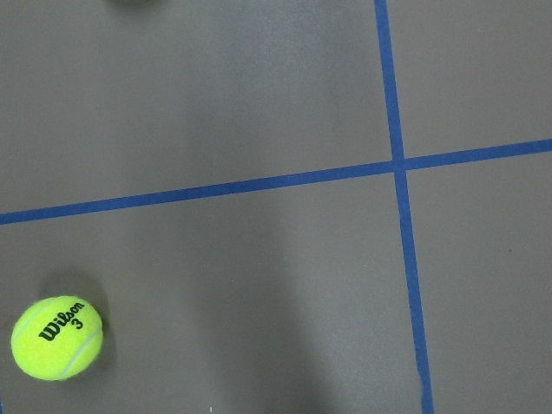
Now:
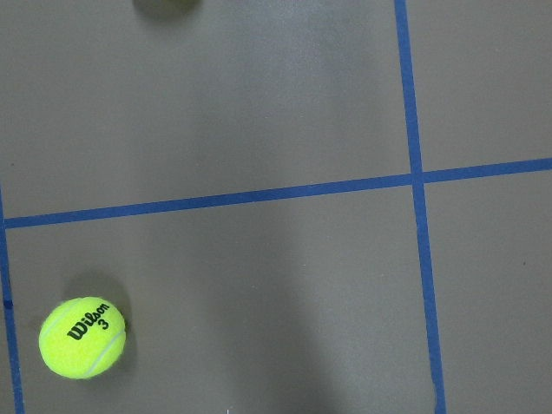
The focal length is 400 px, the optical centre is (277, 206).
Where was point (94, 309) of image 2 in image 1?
[67, 308]
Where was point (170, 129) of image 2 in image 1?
[143, 120]
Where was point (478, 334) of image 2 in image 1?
[464, 323]
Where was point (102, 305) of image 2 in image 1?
[77, 304]
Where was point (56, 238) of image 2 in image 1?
[29, 236]
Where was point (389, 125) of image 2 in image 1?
[369, 111]
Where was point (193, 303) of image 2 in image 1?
[172, 299]
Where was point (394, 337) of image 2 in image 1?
[379, 328]
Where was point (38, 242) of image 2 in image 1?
[10, 241]
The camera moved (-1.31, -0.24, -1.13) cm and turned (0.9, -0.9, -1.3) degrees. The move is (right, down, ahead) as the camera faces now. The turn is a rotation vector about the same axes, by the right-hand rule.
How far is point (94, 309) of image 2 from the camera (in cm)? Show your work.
Same point in image 1: (67, 308)
Lens distortion: small
Without the rotation = (67, 308) rotated by (-0.9, 0.9, 1.3) degrees = (72, 309)
Parallax in x = 72 - 94 = -22 px
Pixels from centre = 72 - 277 = -205 px
Depth = (focal length * move right - pixels from centre * move ahead) / parallax = (400 * (-1.31) - (-205) * (-1.13)) / (-22) = (-524 - 231.65) / (-22) = -755.65 / (-22) = 34.3 cm
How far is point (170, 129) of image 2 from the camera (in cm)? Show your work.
Same point in image 1: (143, 120)
Lens distortion: small
Without the rotation = (143, 120) rotated by (-0.9, 0.9, 1.3) degrees = (152, 124)
Parallax in x = 152 - 170 = -18 px
Pixels from centre = 152 - 277 = -125 px
Depth = (focal length * move right - pixels from centre * move ahead) / parallax = (400 * (-1.31) - (-125) * (-1.13)) / (-18) = (-524 - 141.25) / (-18) = -665.25 / (-18) = 37.0 cm
